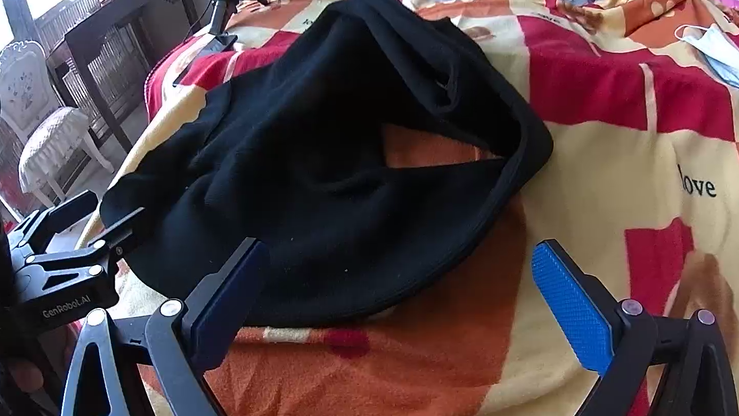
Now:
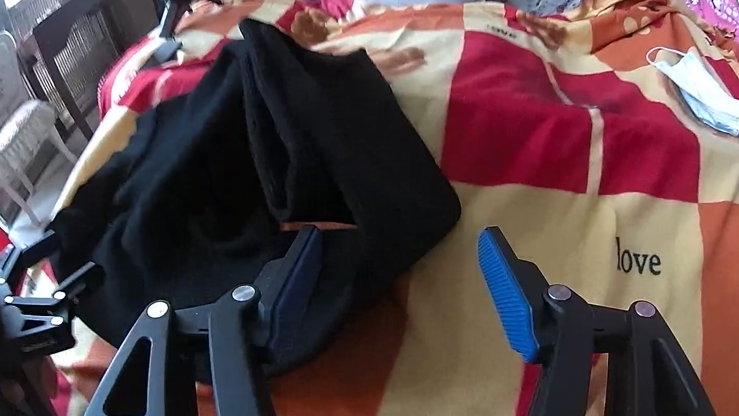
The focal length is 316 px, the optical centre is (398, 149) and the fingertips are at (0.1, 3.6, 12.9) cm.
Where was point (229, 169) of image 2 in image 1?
[335, 116]
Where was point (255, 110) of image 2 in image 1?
[390, 42]
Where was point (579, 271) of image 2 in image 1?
[652, 191]
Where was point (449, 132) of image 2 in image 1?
[533, 80]
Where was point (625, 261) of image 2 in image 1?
[687, 184]
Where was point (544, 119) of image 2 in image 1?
[607, 69]
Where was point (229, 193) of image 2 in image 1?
[333, 140]
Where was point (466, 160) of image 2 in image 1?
[550, 102]
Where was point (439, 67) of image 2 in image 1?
[507, 38]
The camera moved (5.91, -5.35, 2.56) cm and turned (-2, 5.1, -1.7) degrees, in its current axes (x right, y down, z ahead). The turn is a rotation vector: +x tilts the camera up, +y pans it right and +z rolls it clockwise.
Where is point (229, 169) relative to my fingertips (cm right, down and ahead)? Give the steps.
In image 1: (335, 116)
Lens distortion: too large to triangulate
Estimated depth ≈ 22.0 cm
Right of the camera ≈ -13.1 cm
Down from the camera ≈ 1.5 cm
Offset = (right, down, depth) - fingertips = (-13.1, 1.5, 22.0) - (0.1, 3.6, 12.9) = (-13.2, -2.1, 9.1) cm
Would closing now pinch that exact spot? no
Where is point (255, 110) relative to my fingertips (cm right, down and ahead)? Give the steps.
In image 1: (390, 42)
Lens distortion: too large to triangulate
Estimated depth ≈ 15.9 cm
Right of the camera ≈ -7.8 cm
Down from the camera ≈ -2.1 cm
Offset = (right, down, depth) - fingertips = (-7.8, -2.1, 15.9) - (0.1, 3.6, 12.9) = (-7.9, -5.7, 3.0) cm
Would closing now pinch that exact spot? no
